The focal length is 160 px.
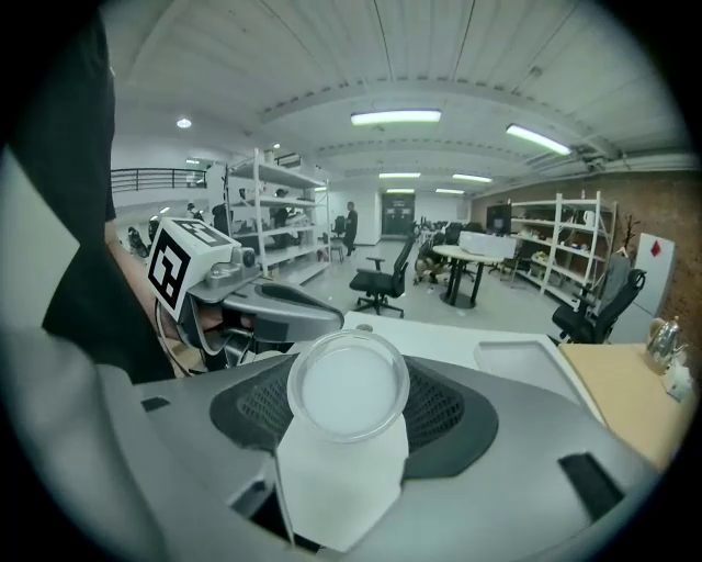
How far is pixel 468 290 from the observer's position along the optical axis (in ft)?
8.505

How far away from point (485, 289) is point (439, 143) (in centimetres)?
322.2

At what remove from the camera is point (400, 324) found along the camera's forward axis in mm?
564

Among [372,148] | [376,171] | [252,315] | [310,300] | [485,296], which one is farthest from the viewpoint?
[376,171]

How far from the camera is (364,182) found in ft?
18.340

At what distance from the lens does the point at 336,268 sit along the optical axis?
12.979 feet

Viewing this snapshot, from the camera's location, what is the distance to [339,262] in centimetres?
436.1

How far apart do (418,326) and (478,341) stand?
0.204m

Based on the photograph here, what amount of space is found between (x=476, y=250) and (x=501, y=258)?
355mm

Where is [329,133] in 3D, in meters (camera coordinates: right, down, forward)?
(-0.436, -2.874, 2.682)

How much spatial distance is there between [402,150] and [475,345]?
4.205m

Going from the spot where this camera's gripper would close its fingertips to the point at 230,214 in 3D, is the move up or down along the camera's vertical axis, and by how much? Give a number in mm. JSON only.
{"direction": "up", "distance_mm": 932}

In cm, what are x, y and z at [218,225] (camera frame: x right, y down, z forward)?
(-205.8, -80.8, 211.5)

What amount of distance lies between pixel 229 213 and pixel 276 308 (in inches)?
97.79

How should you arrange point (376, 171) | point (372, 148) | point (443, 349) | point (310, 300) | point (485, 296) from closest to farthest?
point (310, 300) → point (443, 349) → point (485, 296) → point (372, 148) → point (376, 171)

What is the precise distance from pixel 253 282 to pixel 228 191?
2450 millimetres

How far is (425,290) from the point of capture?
2.687 m

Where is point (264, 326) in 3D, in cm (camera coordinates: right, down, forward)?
(-7.5, 4.2, 13.1)

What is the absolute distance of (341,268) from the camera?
3948mm

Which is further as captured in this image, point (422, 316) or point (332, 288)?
point (332, 288)

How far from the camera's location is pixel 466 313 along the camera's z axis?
1959 mm

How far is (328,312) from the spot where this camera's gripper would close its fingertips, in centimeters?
5.7

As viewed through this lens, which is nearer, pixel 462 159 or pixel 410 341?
pixel 410 341

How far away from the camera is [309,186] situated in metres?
3.066

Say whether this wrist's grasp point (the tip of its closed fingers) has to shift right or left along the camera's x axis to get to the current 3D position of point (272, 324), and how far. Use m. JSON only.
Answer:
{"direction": "left", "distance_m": 0.061}

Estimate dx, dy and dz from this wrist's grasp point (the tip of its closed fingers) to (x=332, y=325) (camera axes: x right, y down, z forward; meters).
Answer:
(-0.010, -0.008, 0.045)
